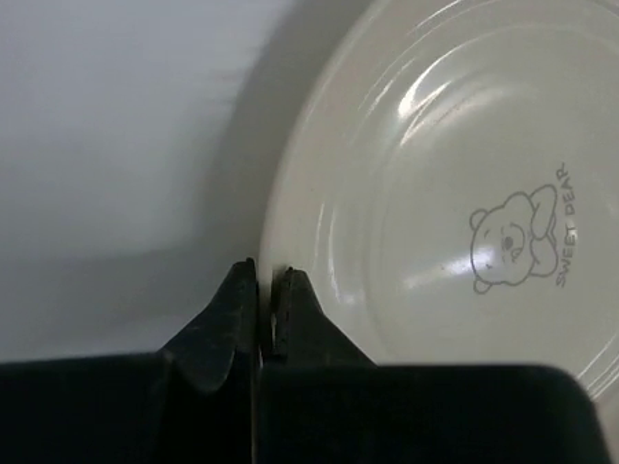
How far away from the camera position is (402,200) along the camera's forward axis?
156mm

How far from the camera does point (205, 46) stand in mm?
131

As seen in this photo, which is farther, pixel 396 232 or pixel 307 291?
pixel 396 232

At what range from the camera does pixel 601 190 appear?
181 mm

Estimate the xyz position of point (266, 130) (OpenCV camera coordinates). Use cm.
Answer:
(-1.1, -2.7, 14.2)

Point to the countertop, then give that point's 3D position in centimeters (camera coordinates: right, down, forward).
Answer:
(43,91), at (-6.1, -3.2, 12.1)

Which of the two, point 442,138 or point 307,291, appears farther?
point 442,138

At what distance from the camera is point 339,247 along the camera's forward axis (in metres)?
0.153

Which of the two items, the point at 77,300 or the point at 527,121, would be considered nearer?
the point at 77,300

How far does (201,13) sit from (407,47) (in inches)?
2.18

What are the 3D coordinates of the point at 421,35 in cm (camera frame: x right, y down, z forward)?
(3.0, -5.4, 14.5)

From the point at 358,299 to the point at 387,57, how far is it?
69 mm

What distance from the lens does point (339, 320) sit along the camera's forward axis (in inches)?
6.20

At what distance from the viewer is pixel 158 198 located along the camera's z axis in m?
0.138

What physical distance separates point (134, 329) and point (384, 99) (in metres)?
0.092

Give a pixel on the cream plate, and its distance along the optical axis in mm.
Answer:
(509, 160), 164 mm

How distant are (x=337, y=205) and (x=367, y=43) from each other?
4.4 centimetres

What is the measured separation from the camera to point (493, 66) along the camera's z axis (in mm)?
154

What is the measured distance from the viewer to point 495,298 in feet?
0.577
